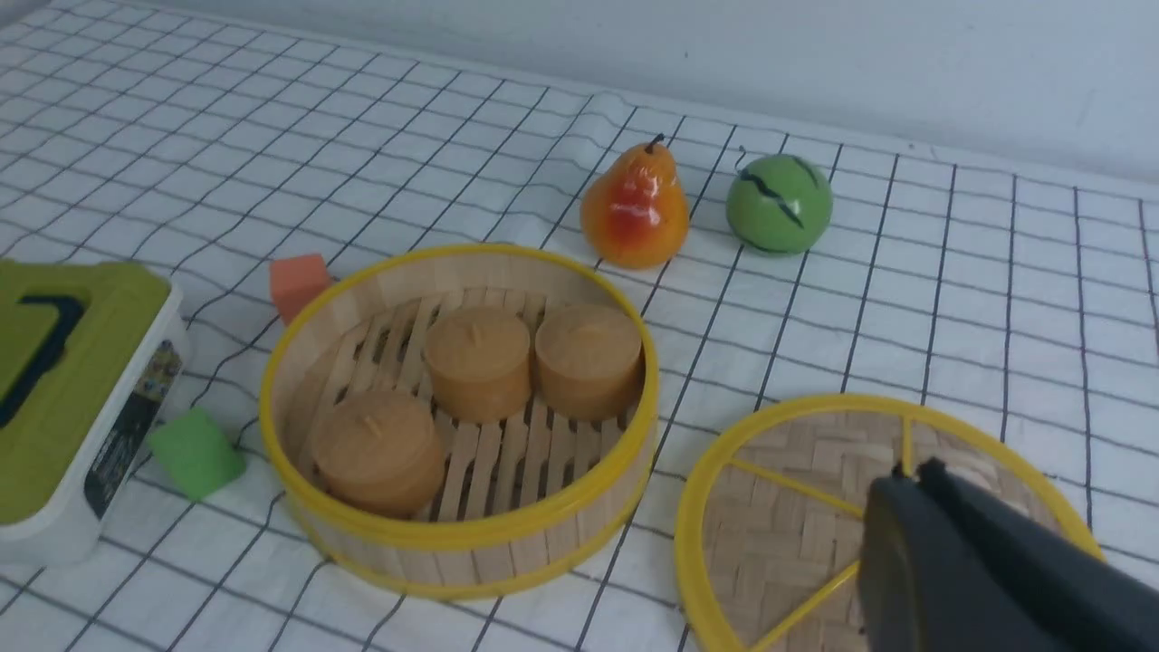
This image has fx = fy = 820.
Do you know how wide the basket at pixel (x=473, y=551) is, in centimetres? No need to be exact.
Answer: 20 cm
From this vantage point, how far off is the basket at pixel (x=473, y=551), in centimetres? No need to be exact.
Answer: 40 cm
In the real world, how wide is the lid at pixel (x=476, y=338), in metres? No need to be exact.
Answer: 0.06 m
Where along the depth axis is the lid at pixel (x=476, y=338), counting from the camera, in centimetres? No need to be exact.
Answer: 48 cm
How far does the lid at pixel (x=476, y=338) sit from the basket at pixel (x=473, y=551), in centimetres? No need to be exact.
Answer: 13 cm
